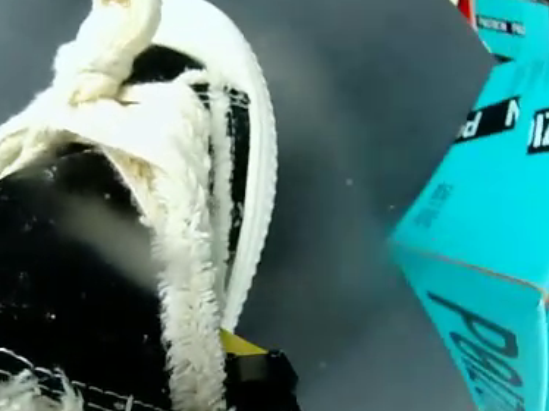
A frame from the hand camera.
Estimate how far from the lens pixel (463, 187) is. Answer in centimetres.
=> Around 21.5 cm
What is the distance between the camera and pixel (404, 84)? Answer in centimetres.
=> Around 25.3 cm
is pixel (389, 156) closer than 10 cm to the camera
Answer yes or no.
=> No
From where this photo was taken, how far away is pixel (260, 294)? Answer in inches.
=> Around 8.9 in
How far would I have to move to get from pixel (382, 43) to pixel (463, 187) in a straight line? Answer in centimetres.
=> Around 14.1 cm
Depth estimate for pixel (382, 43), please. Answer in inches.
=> Around 9.7 in
